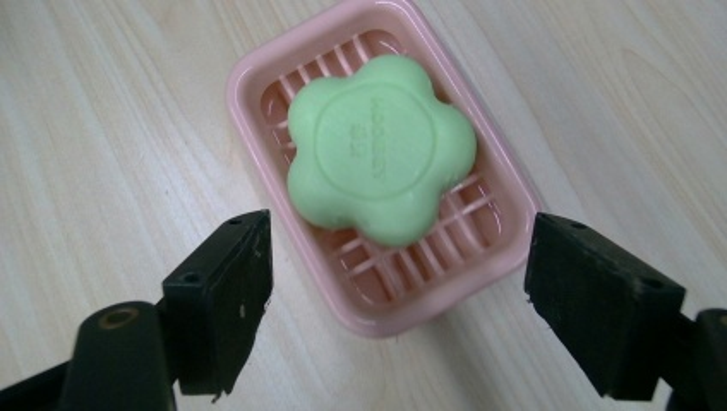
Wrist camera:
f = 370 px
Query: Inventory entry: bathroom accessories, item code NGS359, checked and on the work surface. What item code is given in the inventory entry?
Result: NGS359
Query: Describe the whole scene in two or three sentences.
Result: A pale green, flower-shaped bar of soap sits in a pink rectangular dish with a slatted base. The dish rests at an angle on a light wood-grain surface. Two black gripper fingers reach in from the lower left and lower right.
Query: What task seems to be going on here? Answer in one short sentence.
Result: The gripper seems to be picking up a bar of soap from a soap dish or placing it there.
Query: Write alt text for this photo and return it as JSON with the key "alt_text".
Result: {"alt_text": "A pale green flower-shaped soap in a pink slatted dish on a light wood-grain surface, with black gripper fingers on either side."}
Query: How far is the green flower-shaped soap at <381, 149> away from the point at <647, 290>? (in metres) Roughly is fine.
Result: 0.08 m
